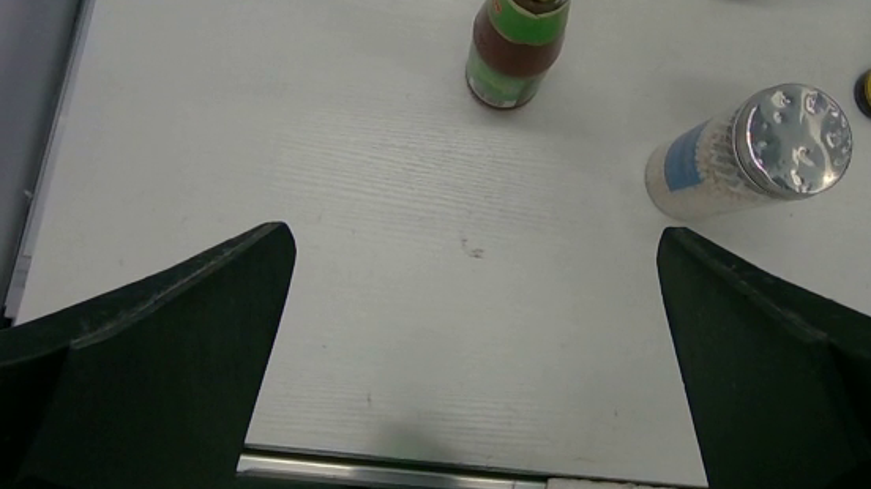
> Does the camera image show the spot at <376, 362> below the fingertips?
Yes
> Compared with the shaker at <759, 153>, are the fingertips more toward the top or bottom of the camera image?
Bottom
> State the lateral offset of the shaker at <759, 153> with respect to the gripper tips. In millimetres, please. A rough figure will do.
130 mm to the right
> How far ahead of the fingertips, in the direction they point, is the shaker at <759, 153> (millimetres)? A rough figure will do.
Approx. 111 mm
